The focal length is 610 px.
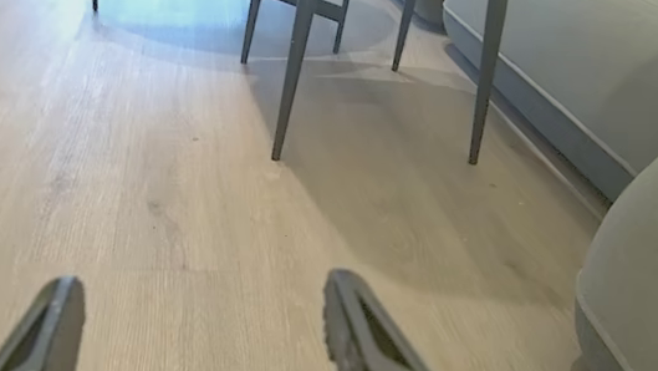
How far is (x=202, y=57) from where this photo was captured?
1507 mm

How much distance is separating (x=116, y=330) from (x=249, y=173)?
0.434 meters

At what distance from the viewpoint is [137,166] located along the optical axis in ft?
3.447

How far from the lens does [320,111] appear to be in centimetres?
134.2

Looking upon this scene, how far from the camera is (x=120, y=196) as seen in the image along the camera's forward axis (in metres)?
0.964

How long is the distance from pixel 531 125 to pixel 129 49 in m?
0.965

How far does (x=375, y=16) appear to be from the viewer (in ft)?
6.358

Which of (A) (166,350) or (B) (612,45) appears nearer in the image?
(A) (166,350)

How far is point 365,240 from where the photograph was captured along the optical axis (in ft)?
3.191

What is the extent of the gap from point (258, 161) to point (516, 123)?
61.9 centimetres

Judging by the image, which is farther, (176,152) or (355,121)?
(355,121)

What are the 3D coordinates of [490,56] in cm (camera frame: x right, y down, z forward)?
(28.7, -23.5, 118.0)

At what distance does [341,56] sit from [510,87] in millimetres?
427

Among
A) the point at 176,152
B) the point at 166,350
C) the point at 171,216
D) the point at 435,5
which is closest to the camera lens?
the point at 166,350

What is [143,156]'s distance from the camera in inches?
42.62

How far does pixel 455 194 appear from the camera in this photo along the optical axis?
3.722 feet

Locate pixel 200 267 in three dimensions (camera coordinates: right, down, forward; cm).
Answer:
(-18.5, 11.7, 85.6)

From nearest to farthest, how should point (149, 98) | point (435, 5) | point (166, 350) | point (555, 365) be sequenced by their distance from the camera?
point (166, 350), point (555, 365), point (149, 98), point (435, 5)

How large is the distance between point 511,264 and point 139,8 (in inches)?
51.62

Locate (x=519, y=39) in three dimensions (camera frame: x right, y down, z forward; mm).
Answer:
(403, -317, 1414)

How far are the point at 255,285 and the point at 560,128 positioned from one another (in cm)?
72.0

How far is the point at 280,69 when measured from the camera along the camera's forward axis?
59.13 inches
